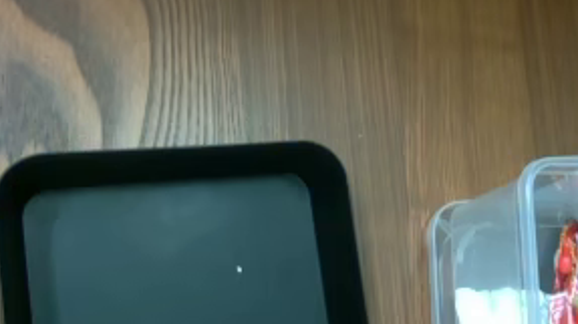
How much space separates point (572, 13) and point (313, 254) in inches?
11.84

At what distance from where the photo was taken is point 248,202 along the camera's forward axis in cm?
40.3

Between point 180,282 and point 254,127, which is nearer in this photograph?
point 180,282

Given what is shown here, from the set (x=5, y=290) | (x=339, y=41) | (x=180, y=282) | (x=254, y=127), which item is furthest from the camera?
(x=339, y=41)

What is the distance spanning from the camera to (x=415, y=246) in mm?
430

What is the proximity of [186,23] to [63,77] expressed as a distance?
0.08 m

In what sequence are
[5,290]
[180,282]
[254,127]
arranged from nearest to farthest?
[5,290], [180,282], [254,127]

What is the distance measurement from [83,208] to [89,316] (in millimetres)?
61

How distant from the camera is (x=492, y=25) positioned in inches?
19.42

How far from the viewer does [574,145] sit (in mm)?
490

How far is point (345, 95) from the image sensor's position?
1.449ft

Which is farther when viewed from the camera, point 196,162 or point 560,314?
point 560,314

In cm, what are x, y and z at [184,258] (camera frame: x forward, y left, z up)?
(38.4, 6.0, -5.7)

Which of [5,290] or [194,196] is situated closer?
[5,290]

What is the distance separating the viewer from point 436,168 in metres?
0.45

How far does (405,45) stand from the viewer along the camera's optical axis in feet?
1.53

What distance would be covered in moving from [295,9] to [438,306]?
8.65 inches

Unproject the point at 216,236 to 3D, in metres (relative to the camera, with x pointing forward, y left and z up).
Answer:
(0.393, 0.042, -0.045)

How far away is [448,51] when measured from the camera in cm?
47.5

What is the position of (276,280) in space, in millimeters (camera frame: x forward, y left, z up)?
(396, 7, -73)

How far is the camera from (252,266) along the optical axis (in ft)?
1.29

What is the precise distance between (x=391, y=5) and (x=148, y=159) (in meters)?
0.21
